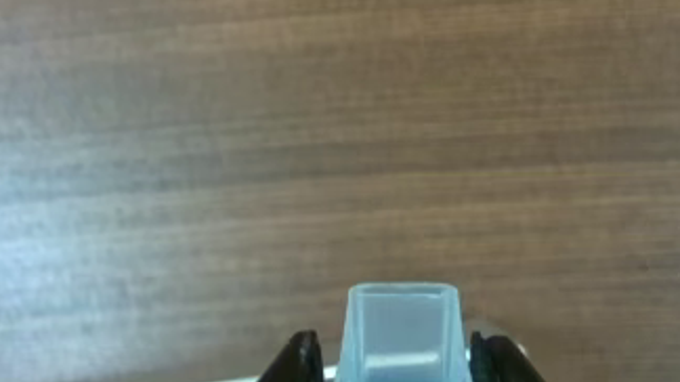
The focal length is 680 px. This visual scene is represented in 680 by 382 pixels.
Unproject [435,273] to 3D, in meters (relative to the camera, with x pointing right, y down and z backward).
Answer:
(0.035, 0.029, -0.248)

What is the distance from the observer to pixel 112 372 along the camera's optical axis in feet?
0.848

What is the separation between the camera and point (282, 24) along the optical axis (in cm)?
26.9

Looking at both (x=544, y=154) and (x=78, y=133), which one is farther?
(x=78, y=133)

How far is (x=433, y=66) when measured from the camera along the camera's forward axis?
258 millimetres

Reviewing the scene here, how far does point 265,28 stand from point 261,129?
0.041m

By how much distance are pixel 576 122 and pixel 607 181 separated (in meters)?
0.025

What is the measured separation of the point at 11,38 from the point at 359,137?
0.147 m

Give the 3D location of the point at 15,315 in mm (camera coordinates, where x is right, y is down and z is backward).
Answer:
(-116, 44, -266)

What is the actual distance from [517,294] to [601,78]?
8.8 cm

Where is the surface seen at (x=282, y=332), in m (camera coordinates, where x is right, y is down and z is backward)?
(-0.019, 0.050, -0.253)

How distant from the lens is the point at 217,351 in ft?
0.836

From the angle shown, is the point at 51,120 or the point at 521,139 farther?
the point at 51,120

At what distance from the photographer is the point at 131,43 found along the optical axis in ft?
0.905

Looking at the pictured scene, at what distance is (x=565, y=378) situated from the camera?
0.779 feet

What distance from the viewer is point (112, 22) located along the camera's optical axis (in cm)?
27.8

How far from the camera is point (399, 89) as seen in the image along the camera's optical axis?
25.9cm

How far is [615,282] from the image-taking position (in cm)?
23.9

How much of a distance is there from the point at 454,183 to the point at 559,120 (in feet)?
0.153

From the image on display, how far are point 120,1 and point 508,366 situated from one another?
0.244m
